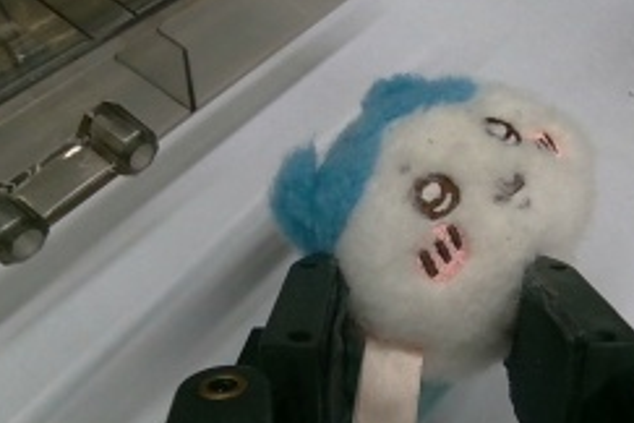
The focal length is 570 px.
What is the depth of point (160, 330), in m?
0.136
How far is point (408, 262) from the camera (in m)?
0.080
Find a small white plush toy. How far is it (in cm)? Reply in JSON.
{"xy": [442, 194], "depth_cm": 8.3}
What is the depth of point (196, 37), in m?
0.184
